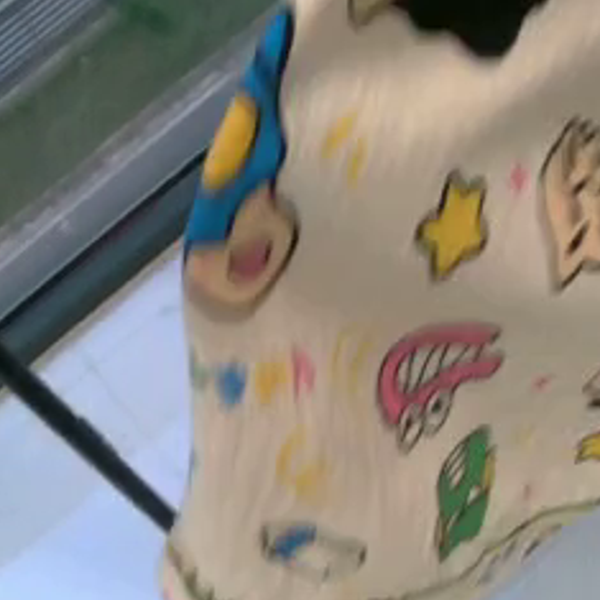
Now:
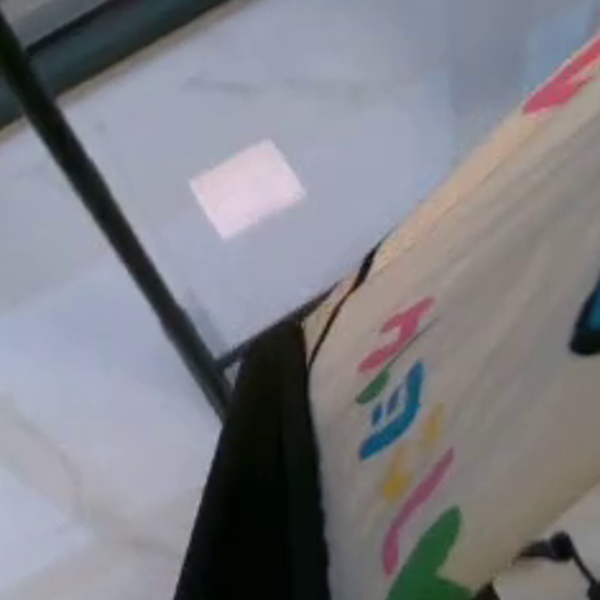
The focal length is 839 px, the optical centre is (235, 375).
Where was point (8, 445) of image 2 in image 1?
out of view
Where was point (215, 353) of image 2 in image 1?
hidden
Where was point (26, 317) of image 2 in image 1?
[48, 555]
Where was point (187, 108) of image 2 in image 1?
[162, 330]
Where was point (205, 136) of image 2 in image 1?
[183, 352]
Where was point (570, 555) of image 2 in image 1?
out of view
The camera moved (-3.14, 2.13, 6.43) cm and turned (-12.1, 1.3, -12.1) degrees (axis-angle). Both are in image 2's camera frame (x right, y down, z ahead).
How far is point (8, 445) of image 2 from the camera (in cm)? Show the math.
Match in image 1: out of view, so can't triangulate
Estimated depth ≈ 119.1 cm
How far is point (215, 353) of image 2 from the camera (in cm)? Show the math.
Match in image 1: hidden, so can't triangulate
Estimated depth ≈ 118.2 cm
